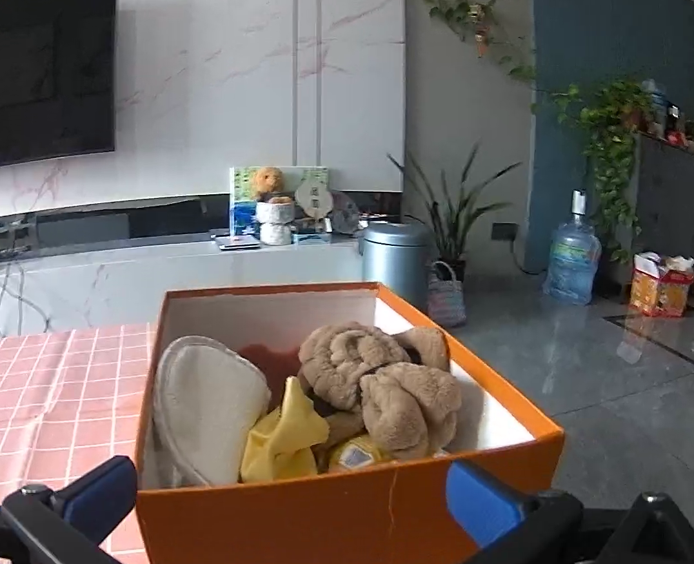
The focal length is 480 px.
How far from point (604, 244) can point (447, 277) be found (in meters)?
1.18

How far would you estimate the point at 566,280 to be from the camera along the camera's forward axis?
2.34 m

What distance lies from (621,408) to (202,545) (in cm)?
154.2

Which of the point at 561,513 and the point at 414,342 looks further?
the point at 414,342

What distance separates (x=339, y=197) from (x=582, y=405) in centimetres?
123.2

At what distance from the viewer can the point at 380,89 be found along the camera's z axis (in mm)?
1961

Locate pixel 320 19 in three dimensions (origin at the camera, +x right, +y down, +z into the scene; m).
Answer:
(-0.079, -1.089, 1.791)

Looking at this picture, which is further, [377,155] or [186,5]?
[377,155]

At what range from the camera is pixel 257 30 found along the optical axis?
1716 mm

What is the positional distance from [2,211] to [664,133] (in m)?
3.48

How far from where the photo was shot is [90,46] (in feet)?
4.62

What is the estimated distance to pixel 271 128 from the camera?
184.2 cm

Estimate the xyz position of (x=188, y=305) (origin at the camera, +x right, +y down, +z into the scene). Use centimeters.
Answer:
(-14.5, 2.0, 42.8)

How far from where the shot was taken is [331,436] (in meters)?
0.32

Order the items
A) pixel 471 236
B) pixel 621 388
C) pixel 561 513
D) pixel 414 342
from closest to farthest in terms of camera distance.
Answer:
pixel 561 513 < pixel 414 342 < pixel 621 388 < pixel 471 236

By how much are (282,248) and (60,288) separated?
2.648 feet

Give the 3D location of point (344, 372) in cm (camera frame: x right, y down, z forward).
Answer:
(-0.2, 6.3, 33.5)

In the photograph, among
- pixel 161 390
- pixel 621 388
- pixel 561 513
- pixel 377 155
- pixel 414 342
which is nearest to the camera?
pixel 561 513

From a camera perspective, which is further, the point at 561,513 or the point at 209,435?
the point at 209,435

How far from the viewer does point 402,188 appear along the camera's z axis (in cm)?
210.8

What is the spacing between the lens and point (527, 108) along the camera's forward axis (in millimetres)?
2250

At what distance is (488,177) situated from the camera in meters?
2.26

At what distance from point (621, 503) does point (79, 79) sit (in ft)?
6.84
